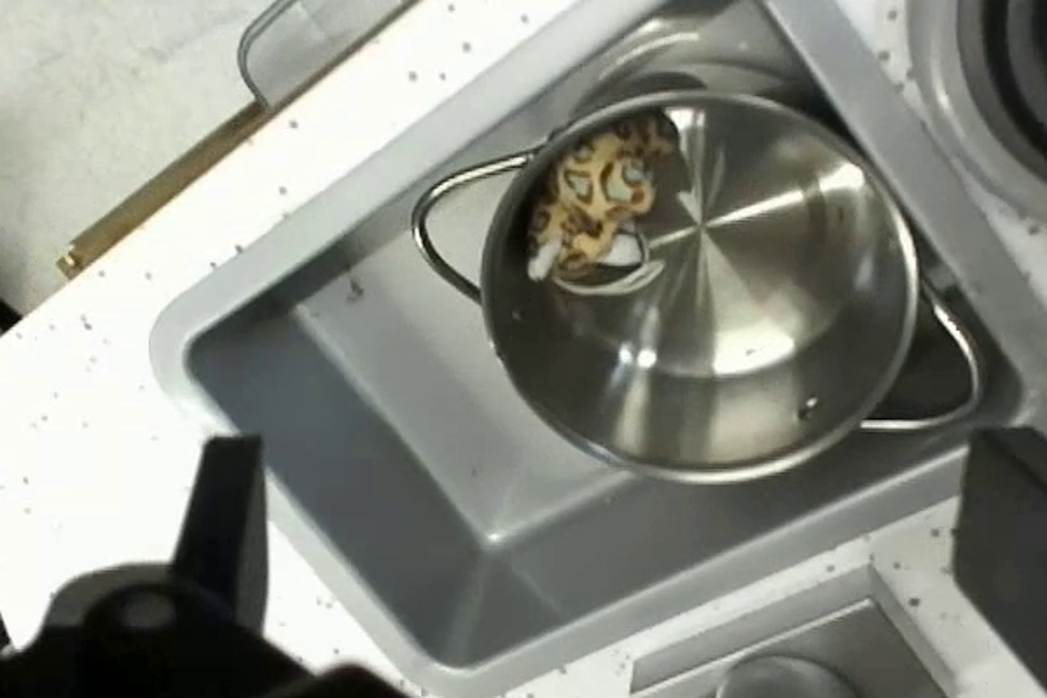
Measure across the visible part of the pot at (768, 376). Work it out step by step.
Real size: about 13.3 cm
Edges: (482, 274), (918, 297)
Size in pixels = sqrt((918 - 482)^2 + (297 - 274)^2) = 437 px
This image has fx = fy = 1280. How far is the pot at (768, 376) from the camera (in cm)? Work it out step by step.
Distance from the camera = focal length * real size / size in pixels = 1280 * 13.3 / 437 = 39.0 cm
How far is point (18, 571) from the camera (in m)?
0.528
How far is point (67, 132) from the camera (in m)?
1.070
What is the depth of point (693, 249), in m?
0.417
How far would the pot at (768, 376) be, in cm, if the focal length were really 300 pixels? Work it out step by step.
Distance from the camera = focal length * real size / size in pixels = 300 * 13.3 / 437 = 9.1 cm
